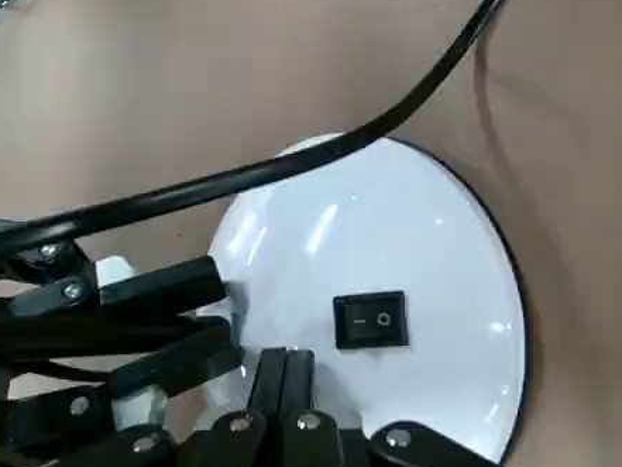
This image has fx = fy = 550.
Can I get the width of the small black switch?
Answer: 1.6 centimetres.
